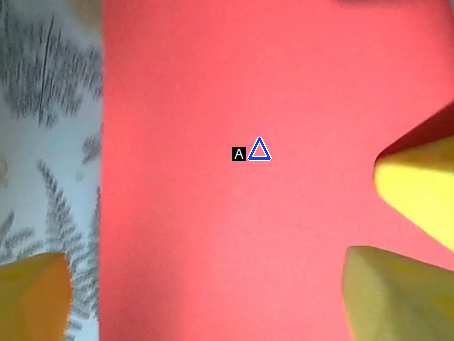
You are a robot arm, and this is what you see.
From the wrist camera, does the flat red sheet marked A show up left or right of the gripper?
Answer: Right
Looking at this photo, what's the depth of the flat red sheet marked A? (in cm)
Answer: 16.3 centimeters
